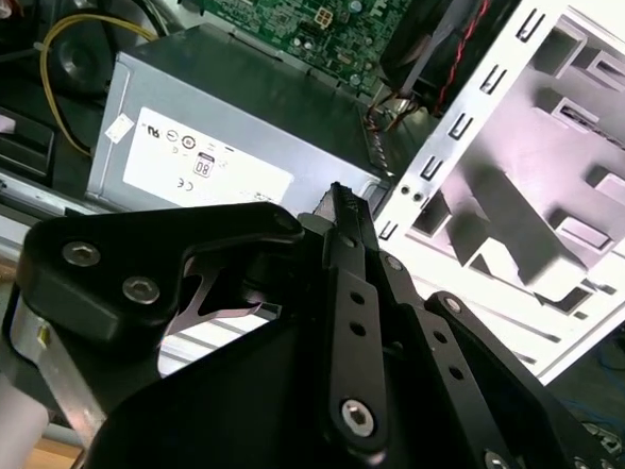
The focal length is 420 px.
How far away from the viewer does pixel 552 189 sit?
37.1 cm

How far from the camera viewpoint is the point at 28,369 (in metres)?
0.08

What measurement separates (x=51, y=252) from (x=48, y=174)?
0.17 metres

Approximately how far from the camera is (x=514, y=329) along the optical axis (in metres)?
0.47

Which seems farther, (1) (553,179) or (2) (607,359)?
(2) (607,359)

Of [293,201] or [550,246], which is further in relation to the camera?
[550,246]

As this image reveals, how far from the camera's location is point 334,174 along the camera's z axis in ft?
0.69

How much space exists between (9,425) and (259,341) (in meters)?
0.42

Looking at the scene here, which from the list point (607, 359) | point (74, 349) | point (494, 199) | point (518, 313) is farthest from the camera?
point (607, 359)

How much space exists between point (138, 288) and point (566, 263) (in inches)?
9.80

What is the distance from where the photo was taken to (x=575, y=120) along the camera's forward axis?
31.7 cm

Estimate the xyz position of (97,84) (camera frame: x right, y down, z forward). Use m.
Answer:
(-0.174, -0.121, 0.338)

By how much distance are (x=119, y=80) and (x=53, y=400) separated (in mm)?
153

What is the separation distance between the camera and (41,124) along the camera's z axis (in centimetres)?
20.6

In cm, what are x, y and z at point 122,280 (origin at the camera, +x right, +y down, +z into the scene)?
(-3.4, 0.8, 7.4)

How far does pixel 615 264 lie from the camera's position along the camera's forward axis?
0.42 m

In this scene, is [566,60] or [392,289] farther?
[566,60]

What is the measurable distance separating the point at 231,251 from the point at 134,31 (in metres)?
0.26

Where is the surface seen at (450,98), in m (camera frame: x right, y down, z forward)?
(0.061, -0.060, 0.186)

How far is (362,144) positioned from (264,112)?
2.52 inches

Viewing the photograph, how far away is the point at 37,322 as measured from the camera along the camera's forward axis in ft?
0.24

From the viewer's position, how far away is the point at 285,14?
299mm

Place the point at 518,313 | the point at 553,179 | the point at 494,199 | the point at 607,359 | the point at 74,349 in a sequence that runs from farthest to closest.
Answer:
the point at 607,359
the point at 518,313
the point at 553,179
the point at 494,199
the point at 74,349
